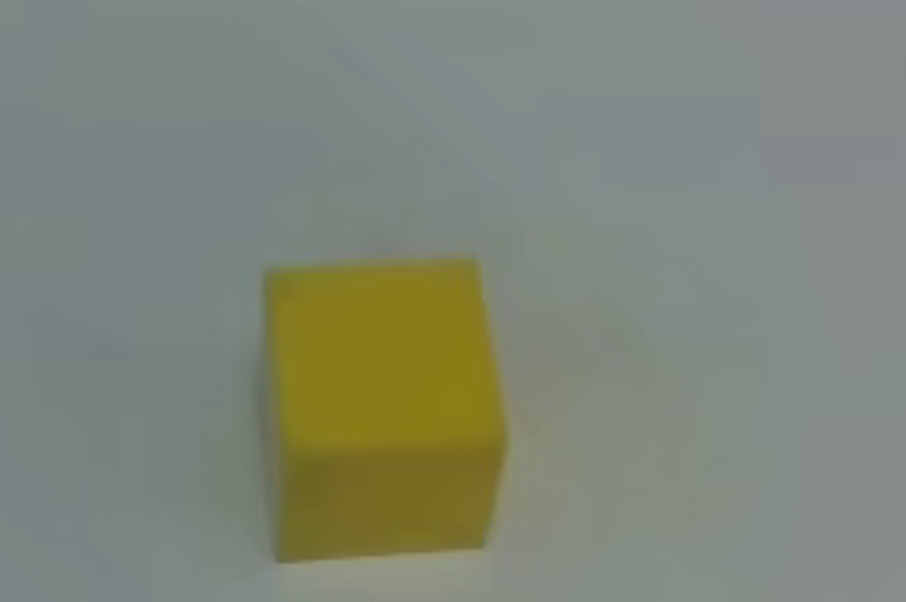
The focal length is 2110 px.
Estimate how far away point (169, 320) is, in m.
0.412
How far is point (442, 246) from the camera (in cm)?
42.7
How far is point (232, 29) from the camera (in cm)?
45.8
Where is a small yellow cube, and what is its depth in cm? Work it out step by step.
Pixel: (386, 411)
Opposite edges: (377, 260), (394, 553)
Size in the image = √((394 − 377)² + (553 − 260)²) = 293 px
Real size ≈ 5.3 cm
Distance from the camera = focal length × real size / size in the image = 2110 × 5.3 / 293 = 38.2 cm
